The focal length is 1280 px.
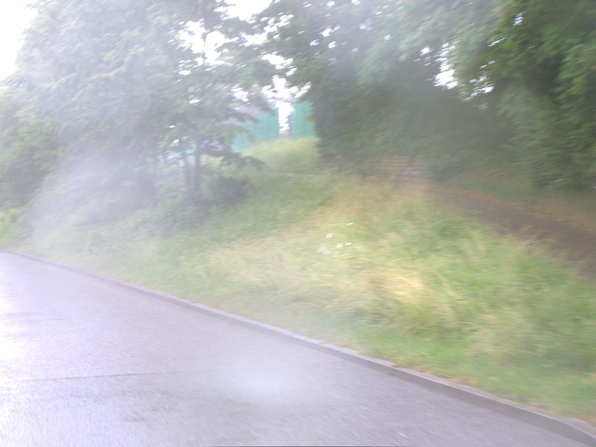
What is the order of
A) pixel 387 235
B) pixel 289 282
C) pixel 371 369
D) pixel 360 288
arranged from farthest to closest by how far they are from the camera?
pixel 387 235
pixel 289 282
pixel 360 288
pixel 371 369

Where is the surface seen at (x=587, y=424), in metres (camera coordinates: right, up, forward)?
(1.76, -1.22, 7.77)

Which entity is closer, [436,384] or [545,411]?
[545,411]

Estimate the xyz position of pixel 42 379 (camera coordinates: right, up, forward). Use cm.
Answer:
(-214, -129, 1068)

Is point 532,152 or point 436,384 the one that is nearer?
point 436,384

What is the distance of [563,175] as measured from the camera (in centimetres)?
2342

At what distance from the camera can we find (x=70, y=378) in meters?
10.7

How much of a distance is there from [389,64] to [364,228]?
11590 millimetres

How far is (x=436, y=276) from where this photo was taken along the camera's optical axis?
12847 mm

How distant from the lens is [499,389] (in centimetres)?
899

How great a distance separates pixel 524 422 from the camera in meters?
8.30

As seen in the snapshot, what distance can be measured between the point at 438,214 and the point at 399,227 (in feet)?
1.89

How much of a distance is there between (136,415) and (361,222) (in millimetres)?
10874

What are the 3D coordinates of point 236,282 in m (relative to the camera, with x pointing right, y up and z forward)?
(-0.87, -0.84, 18.08)

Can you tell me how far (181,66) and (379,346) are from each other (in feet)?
67.8

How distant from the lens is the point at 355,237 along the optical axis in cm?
1862

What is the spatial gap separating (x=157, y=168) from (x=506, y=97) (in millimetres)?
11905

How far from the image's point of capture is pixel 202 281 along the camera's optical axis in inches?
781

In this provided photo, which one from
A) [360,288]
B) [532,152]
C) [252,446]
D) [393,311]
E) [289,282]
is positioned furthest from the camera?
[532,152]

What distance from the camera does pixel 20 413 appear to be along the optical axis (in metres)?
8.96

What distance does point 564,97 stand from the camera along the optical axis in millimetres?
22953

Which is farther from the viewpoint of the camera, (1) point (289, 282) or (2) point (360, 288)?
(1) point (289, 282)

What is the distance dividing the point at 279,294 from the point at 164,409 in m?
7.49
